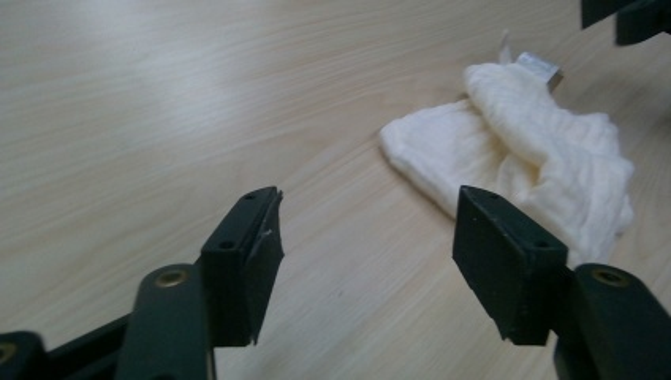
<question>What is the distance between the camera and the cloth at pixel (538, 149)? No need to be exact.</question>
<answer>Somewhere near 192 millimetres.</answer>
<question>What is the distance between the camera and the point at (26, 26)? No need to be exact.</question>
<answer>Somewhere near 251 millimetres.</answer>
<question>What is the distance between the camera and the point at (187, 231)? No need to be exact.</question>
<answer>Somewhere near 167 millimetres.</answer>
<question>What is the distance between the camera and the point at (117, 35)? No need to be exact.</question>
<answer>Somewhere near 260 millimetres.</answer>
